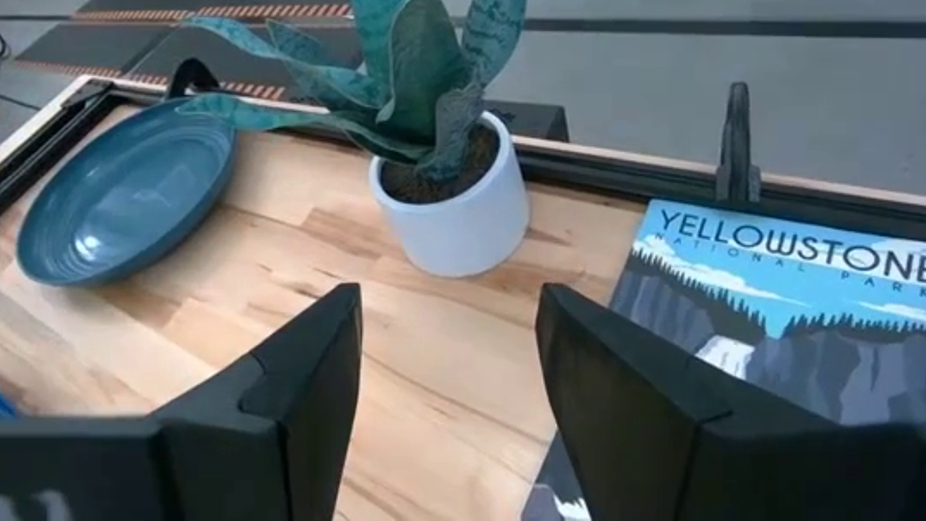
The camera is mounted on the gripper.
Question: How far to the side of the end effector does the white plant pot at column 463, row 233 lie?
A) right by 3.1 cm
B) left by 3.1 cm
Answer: A

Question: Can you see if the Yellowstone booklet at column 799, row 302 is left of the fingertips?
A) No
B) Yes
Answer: A

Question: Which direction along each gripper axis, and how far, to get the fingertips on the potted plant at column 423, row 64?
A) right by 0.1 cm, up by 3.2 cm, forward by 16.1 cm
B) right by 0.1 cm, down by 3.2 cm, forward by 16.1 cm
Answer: A

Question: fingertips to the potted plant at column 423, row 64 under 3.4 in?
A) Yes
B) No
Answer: B

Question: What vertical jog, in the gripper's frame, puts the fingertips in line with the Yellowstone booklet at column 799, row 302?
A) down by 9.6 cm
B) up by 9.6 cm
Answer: A

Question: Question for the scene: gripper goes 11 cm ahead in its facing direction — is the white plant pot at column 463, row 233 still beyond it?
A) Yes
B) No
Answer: A

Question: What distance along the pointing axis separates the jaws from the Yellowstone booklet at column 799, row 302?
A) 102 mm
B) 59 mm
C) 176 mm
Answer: C

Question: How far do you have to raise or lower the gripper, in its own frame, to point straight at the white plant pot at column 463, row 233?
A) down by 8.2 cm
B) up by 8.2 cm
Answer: A

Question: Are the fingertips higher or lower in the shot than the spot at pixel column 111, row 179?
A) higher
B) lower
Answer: B

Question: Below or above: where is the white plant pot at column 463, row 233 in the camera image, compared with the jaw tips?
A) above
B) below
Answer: A

